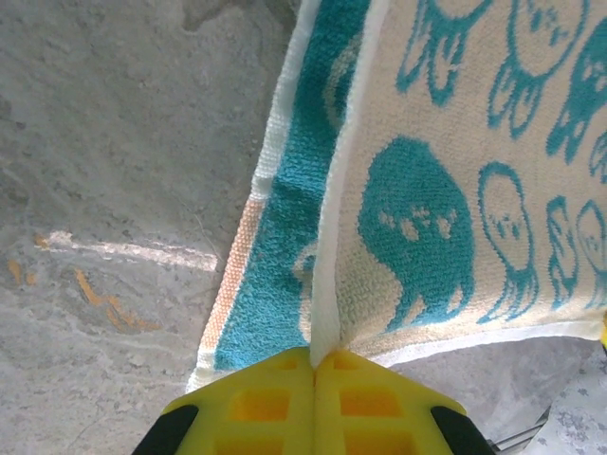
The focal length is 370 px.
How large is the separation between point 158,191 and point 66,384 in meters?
0.068

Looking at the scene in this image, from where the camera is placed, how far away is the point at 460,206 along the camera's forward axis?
5.59 inches

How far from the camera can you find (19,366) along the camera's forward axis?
3.99 inches

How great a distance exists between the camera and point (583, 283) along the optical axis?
201 millimetres

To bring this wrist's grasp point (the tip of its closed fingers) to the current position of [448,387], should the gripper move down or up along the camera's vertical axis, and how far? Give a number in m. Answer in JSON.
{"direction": "down", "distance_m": 0.092}

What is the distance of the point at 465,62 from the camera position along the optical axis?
0.409 feet

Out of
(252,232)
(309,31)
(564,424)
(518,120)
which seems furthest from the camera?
(564,424)

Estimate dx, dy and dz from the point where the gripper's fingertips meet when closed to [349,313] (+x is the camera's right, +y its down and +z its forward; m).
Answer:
(0.010, -0.011, 0.011)

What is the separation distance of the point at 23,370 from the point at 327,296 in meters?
0.088

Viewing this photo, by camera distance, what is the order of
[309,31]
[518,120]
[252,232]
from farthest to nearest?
1. [518,120]
2. [252,232]
3. [309,31]

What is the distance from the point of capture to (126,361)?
0.120m

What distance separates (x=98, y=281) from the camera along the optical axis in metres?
0.102

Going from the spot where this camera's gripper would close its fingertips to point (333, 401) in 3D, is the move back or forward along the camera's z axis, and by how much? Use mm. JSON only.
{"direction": "back", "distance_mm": 27}

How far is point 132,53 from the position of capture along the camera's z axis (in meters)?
0.081

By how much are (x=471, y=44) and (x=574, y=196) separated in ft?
0.413

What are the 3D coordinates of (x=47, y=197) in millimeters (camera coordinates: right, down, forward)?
(-61, -7, 86)

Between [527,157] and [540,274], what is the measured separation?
0.055 meters

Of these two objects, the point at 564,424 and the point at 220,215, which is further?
the point at 564,424

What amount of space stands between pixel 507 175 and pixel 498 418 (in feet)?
1.337

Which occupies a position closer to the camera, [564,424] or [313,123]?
[313,123]

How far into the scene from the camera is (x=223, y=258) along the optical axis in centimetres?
12.0

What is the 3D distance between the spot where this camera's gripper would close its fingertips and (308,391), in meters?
0.025

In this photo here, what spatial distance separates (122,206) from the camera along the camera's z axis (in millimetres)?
96

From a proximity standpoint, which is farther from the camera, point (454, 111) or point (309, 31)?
point (454, 111)

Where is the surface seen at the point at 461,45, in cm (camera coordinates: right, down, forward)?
(5.0, -6.0, 12.1)

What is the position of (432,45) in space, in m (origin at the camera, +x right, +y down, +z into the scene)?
(0.039, -0.057, 0.115)

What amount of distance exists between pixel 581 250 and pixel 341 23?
0.187 m
